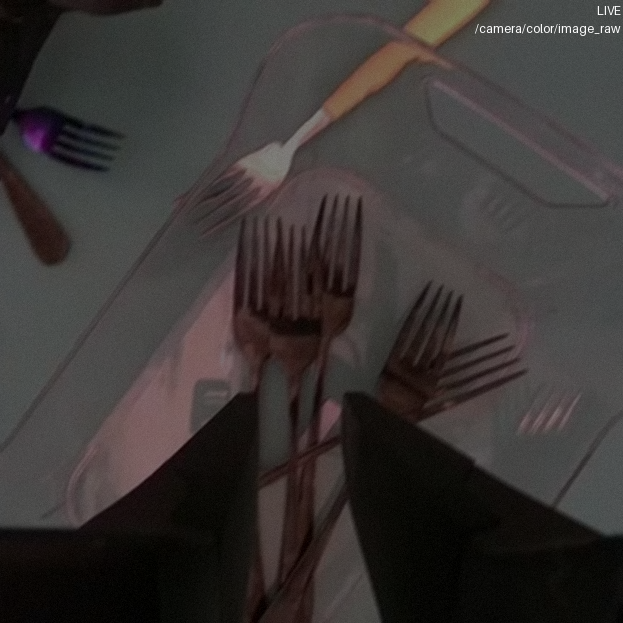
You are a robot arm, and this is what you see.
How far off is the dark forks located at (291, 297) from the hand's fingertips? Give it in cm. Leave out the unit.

16.9

